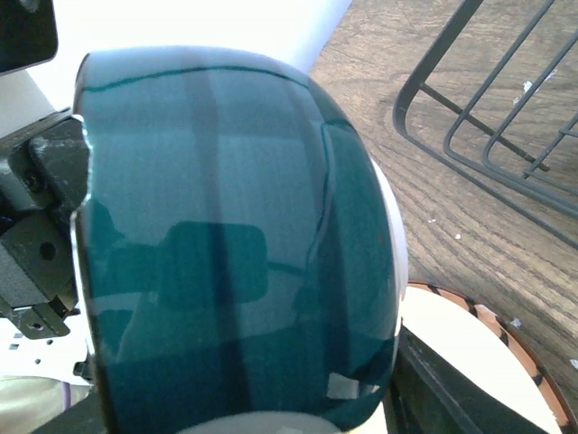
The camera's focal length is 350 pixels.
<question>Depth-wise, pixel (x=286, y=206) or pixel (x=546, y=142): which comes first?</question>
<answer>Going with pixel (x=286, y=206).</answer>
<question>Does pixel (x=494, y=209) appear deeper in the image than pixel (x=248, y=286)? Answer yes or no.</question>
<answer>Yes</answer>
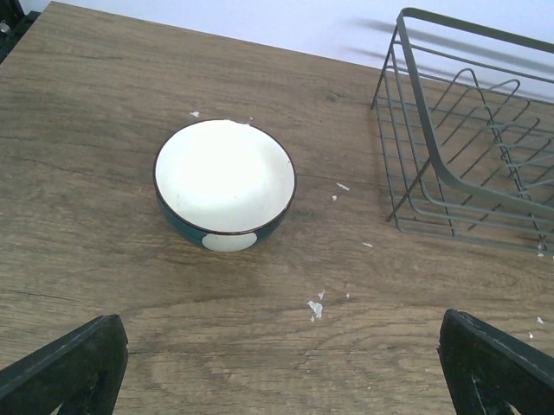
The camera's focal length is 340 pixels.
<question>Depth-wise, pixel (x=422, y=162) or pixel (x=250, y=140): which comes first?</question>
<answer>Going with pixel (x=250, y=140).</answer>
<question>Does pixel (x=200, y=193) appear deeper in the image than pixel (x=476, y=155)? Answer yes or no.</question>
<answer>No</answer>
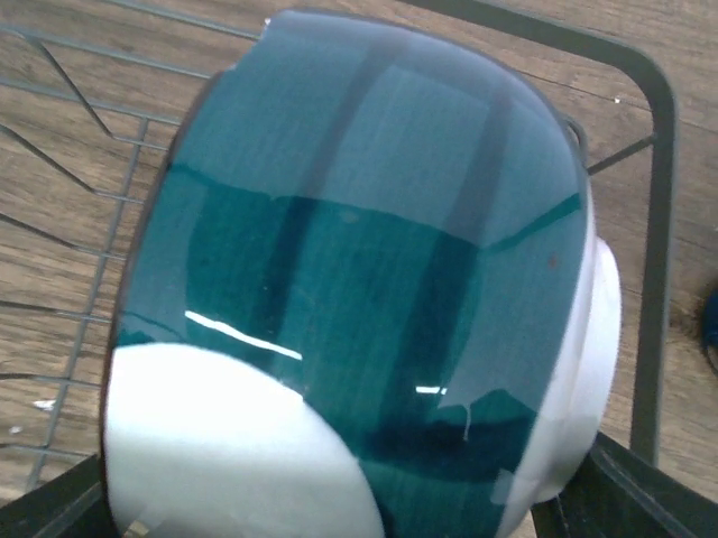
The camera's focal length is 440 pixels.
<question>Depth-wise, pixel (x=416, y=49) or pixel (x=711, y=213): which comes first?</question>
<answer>Going with pixel (x=416, y=49).</answer>
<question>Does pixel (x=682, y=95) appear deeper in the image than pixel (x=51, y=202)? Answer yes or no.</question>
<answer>Yes</answer>
